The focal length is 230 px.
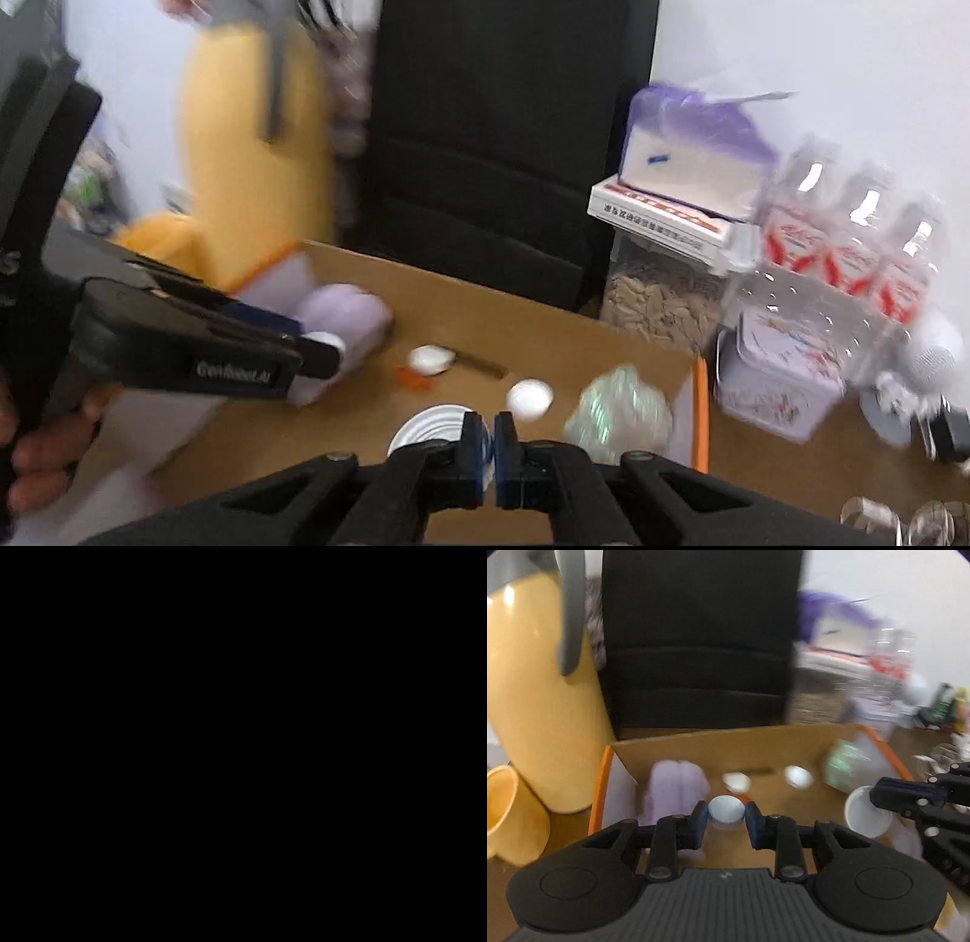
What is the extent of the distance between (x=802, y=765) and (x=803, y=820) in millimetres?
81

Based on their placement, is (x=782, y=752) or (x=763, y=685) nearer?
(x=782, y=752)

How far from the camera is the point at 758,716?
0.33 m

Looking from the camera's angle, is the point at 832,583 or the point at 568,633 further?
the point at 832,583

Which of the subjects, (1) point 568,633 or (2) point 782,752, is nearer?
(1) point 568,633

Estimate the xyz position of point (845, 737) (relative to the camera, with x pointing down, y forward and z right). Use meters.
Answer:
(-0.019, 0.267, 0.154)

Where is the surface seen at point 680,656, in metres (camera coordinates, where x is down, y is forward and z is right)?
(-0.122, 0.266, -0.060)

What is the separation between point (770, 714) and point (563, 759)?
27.5cm

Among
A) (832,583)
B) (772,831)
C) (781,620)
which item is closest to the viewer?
(772,831)

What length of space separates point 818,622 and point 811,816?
0.728 ft

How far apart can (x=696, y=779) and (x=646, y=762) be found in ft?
0.20

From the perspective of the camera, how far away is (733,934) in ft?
0.12

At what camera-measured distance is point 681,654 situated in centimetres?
26.4

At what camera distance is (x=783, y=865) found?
0.06 meters

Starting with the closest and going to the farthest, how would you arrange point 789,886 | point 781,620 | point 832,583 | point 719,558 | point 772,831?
point 789,886 → point 772,831 → point 719,558 → point 781,620 → point 832,583

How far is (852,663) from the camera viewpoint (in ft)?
0.75

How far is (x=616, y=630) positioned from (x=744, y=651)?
16.8cm

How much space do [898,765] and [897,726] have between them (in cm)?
27.2

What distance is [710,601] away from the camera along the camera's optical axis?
0.720 feet

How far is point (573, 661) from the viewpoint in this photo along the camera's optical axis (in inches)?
5.12

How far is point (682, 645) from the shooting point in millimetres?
256

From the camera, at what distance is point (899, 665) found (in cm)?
33.0

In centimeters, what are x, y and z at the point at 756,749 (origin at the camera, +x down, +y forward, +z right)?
(-0.3, 24.8, 3.1)
